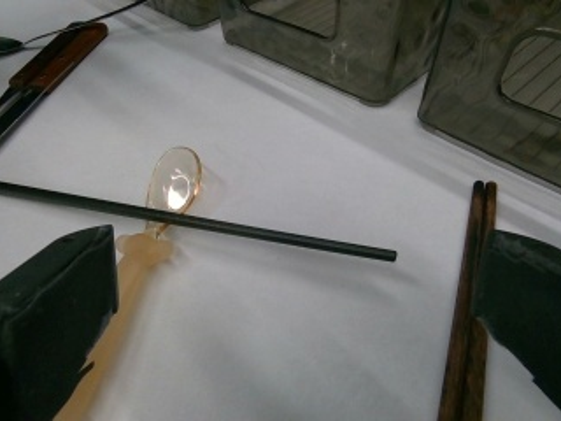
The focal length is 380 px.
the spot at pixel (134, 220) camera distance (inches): 7
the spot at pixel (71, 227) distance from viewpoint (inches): 7
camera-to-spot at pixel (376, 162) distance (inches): 8
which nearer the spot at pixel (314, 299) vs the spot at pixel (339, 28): spot at pixel (314, 299)
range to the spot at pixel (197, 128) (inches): 9
